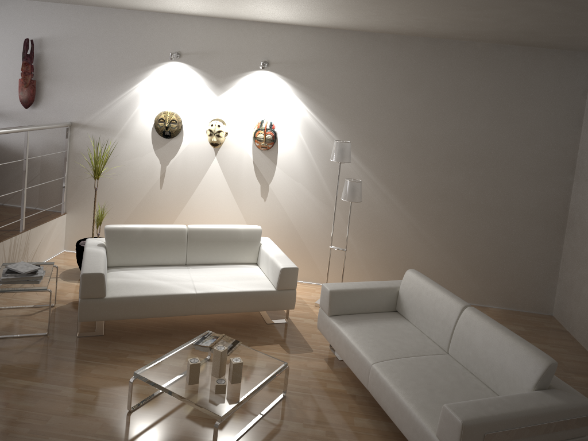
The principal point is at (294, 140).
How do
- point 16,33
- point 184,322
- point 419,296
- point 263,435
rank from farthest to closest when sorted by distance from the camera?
point 16,33 > point 184,322 > point 419,296 > point 263,435

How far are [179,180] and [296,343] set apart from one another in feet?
7.49

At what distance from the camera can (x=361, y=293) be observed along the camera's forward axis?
4.04 meters

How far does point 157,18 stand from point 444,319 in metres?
4.12

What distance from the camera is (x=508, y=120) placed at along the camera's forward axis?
5265mm

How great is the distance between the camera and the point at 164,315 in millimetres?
4042

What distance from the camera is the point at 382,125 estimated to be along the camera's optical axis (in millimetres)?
5381

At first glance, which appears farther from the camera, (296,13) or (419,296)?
(296,13)

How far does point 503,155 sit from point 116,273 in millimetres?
3982

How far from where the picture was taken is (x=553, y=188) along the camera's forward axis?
528 centimetres

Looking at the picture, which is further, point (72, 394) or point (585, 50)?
point (585, 50)

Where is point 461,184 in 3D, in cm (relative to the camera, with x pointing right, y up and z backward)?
(179, -48, -536)

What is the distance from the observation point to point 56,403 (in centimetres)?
317

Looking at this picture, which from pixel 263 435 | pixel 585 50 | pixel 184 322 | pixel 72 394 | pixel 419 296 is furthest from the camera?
pixel 585 50

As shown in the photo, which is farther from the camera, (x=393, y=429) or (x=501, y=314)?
(x=501, y=314)

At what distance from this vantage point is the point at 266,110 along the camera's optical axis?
5.47m

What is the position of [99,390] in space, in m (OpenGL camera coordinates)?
(-1.29, -1.66, -3.33)

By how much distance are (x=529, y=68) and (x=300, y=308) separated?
133 inches

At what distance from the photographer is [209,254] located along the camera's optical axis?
4.74 meters

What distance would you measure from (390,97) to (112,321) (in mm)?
3430

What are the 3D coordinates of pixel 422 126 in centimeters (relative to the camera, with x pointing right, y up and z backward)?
(137, 14, -535)

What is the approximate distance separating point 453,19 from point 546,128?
2.00m

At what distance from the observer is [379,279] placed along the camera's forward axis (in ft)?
18.1
